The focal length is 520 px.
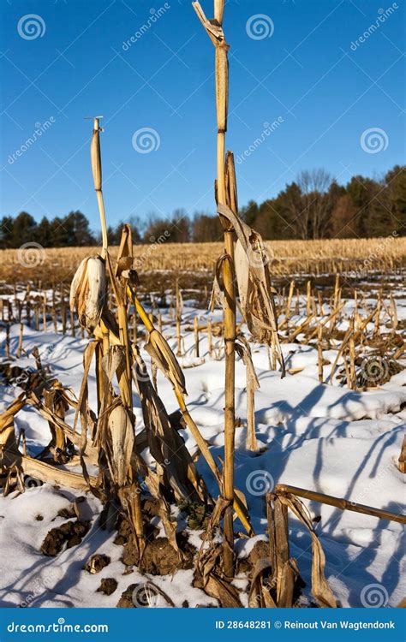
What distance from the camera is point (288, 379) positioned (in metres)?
4.25

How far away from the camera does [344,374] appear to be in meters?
4.77

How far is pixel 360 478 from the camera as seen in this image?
2.55m

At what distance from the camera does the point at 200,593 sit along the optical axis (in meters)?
1.60

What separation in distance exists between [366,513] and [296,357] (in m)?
3.91

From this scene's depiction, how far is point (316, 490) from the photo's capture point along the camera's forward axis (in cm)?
252

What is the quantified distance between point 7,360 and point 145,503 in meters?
3.99

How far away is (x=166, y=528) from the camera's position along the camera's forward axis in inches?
68.4

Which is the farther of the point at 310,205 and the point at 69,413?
the point at 310,205

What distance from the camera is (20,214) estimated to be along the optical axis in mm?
47312

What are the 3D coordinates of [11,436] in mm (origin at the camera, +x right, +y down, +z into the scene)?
(-768, 462, 2074)

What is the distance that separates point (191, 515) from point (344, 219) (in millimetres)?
43117

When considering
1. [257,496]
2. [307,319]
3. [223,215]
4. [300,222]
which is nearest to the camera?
[223,215]

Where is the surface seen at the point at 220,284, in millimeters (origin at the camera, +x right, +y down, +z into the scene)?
(48, -99, 1399)

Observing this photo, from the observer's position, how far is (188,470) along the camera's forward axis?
6.39 ft

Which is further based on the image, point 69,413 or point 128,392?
point 69,413

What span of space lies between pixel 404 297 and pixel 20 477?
8502 mm

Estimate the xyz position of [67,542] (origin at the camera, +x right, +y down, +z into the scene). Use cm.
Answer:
(-49, 80, 188)

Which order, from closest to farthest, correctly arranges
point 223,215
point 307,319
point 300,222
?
point 223,215
point 307,319
point 300,222

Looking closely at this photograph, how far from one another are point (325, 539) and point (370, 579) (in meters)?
0.30

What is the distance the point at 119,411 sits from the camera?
5.43ft

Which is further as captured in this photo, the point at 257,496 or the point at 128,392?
the point at 257,496

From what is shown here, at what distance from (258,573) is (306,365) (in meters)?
3.70
